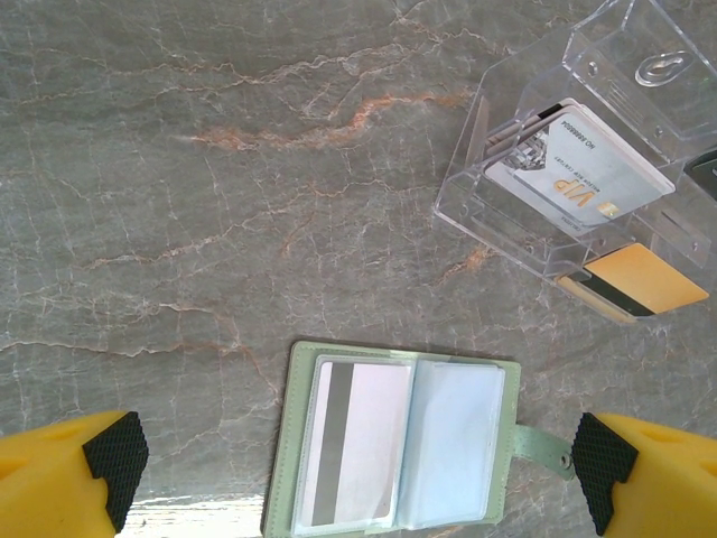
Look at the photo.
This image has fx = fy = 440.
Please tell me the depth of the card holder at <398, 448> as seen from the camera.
Somewhere near 249mm.
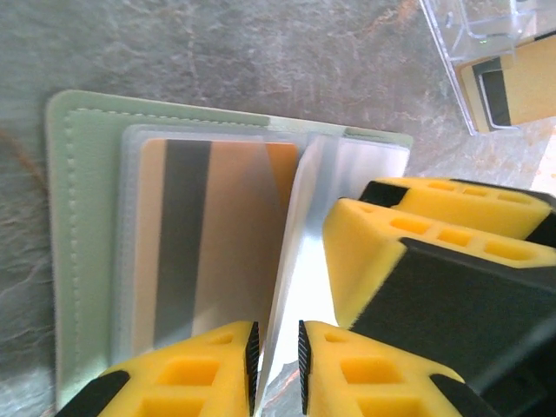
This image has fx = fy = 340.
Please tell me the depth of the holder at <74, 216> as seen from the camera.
Somewhere near 76mm.
